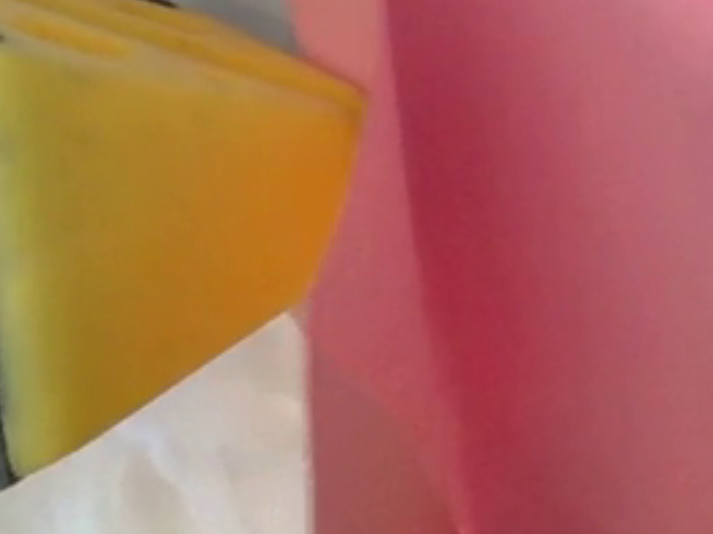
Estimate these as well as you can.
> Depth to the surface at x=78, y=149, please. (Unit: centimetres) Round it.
8 cm.
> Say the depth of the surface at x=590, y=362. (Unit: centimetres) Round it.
11 cm.
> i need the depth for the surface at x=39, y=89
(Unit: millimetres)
77 mm.
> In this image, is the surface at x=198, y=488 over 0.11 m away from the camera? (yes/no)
Yes.
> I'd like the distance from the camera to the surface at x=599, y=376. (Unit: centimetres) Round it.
11 cm.
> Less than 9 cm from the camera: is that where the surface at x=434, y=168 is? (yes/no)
No.
